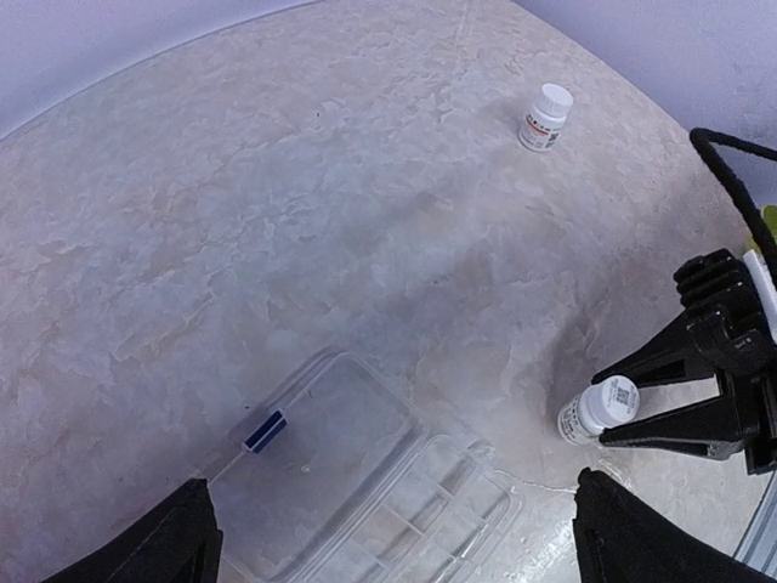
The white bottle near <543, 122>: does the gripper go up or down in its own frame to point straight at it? Up.
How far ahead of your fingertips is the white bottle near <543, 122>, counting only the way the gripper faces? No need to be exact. 30 cm.
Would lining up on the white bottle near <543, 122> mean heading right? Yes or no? Yes.
